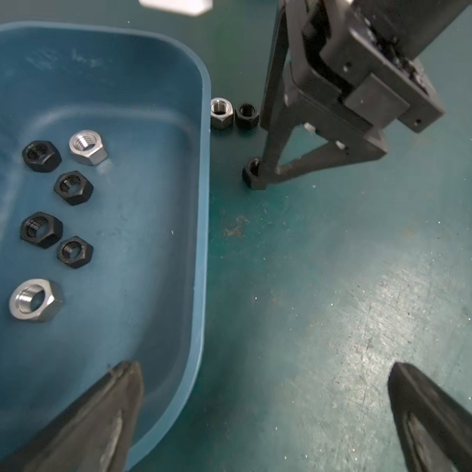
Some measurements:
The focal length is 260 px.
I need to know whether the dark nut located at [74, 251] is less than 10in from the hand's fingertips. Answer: yes
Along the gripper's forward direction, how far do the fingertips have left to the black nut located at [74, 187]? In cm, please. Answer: 13.0cm more.
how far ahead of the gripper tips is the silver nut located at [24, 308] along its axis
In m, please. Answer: 0.063m ahead.
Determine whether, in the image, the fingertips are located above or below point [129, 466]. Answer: The fingertips appear above point [129, 466] in the image.
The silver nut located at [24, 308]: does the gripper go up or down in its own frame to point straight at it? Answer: In the end effector's frame, the vertical direction toward the silver nut located at [24, 308] is down.
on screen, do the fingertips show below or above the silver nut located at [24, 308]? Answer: In the frame, the fingertips are below the silver nut located at [24, 308].
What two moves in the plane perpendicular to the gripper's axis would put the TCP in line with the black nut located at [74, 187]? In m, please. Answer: The in-plane displacement from the gripper axis to the black nut located at [74, 187] amounts to 0.145m to the left and 0.024m up.
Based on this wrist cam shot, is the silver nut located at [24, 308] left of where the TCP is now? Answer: yes
